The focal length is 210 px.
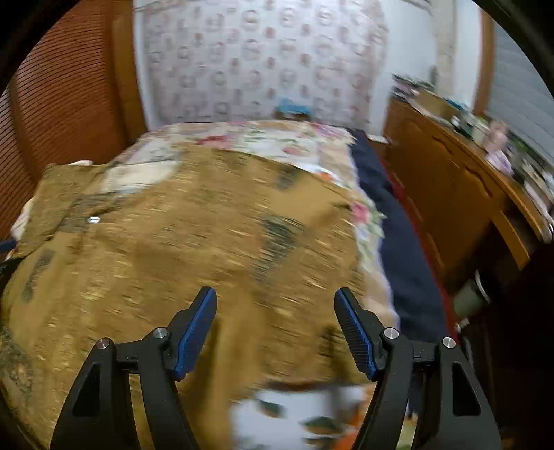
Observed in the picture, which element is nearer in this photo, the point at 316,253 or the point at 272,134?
the point at 316,253

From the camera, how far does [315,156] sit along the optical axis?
2.943ft

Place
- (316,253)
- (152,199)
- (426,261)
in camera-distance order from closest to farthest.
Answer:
1. (316,253)
2. (152,199)
3. (426,261)

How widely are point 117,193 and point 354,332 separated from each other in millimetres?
338

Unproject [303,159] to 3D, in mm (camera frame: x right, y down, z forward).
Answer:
(119, -329, 869)

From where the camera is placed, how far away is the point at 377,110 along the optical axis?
1580mm

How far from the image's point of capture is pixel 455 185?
2.647ft

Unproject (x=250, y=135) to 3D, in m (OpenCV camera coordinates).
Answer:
(-0.132, -0.539, 1.055)

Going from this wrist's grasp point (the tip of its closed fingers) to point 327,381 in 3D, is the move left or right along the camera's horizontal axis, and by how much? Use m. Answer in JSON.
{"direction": "right", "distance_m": 0.037}

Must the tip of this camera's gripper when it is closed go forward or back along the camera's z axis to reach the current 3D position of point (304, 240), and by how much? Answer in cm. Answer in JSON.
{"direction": "forward", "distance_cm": 6.4}

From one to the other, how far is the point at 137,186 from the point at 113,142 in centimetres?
117.0

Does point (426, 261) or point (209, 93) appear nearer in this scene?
point (426, 261)

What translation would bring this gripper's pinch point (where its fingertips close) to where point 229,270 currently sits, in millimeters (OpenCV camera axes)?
(-38, -8, 39)

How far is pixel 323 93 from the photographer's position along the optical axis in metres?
1.55

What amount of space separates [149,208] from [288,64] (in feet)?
6.20

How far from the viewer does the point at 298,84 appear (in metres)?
1.53

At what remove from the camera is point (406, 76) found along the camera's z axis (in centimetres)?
115.1

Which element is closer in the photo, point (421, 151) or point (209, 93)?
point (421, 151)

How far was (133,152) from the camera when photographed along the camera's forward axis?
0.92 metres

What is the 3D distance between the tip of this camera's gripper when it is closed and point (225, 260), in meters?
0.06

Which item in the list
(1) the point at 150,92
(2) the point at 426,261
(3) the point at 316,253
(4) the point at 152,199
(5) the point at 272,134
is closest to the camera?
(3) the point at 316,253

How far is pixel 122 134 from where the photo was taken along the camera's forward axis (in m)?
1.01

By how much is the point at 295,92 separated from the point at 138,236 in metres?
1.92

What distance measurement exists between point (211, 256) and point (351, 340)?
13.3 cm

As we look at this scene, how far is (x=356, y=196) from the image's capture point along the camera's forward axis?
68.7 centimetres

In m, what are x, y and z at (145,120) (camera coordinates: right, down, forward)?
(-1.339, -1.201, 1.681)

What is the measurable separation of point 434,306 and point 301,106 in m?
1.82
